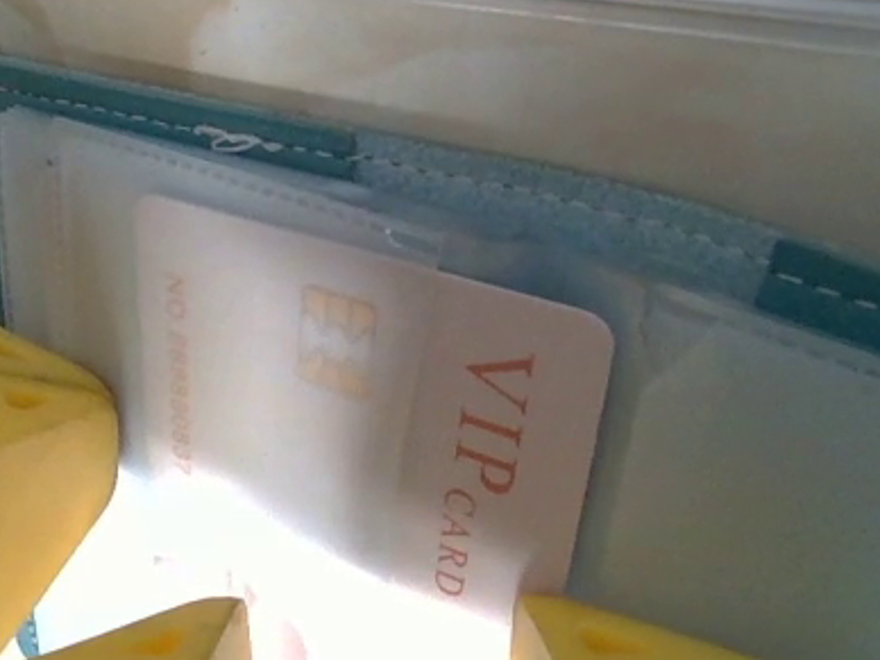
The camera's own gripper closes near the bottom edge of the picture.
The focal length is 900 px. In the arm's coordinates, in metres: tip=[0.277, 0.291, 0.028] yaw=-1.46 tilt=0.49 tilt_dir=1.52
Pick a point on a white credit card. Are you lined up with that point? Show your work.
White credit card: at (332, 407)
Where the gripper would land: (416, 593)
Gap right in the picture ~ -0.011 m
Gap up in the picture ~ 0.021 m
Picture right, in the arm's axes = (cos(yaw), sin(yaw)) = (cos(-1.46), sin(-1.46)) = (0.111, -0.994)
Picture up, in the arm's axes = (-sin(yaw), cos(yaw)) = (0.994, 0.111)
Move = gap right * picture right + gap up * picture up = -0.011 * (0.111, -0.994) + 0.021 * (0.994, 0.111) = (0.020, 0.013) m
New position = tip + move = (0.277, 0.291) + (0.020, 0.013) = (0.297, 0.304) m
Length of the move = sqrt(0.020**2 + 0.013**2) = 0.024 m
Lined up (within 0.02 m)? 0.024 >= 0.02, so no
